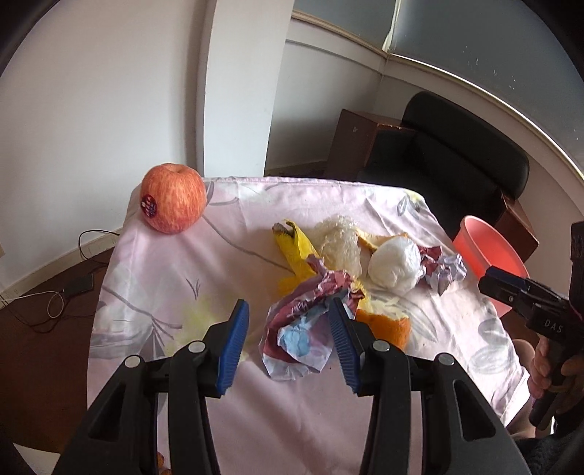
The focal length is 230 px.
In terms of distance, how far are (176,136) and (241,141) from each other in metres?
0.25

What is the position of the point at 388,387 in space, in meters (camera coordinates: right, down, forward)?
(0.030, 0.043, 0.054)

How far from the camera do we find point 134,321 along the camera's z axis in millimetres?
158

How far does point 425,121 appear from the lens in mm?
927

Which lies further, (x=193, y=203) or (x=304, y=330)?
(x=193, y=203)

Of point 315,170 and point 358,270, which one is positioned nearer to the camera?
point 358,270

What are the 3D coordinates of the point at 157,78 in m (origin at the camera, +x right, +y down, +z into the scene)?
(-0.435, -0.554, 0.478)

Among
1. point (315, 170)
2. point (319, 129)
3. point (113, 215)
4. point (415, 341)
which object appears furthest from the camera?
point (315, 170)

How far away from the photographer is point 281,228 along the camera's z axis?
24.2 centimetres

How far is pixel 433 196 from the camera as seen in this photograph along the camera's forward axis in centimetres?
78.7

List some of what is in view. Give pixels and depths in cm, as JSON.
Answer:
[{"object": "apple", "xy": [173, 197], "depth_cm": 20.5}, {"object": "banana peel", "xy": [298, 252], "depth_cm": 20.8}, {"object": "white plastic wad", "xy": [394, 267], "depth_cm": 22.1}, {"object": "pale floral cloth", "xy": [175, 292], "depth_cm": 19.0}]

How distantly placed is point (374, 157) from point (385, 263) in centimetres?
76.0

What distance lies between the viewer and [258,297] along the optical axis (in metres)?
0.21

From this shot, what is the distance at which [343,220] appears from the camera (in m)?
0.25

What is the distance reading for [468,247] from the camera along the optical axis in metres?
0.30

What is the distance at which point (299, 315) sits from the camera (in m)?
0.15

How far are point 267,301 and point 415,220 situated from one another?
309mm

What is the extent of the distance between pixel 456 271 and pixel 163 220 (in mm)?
366
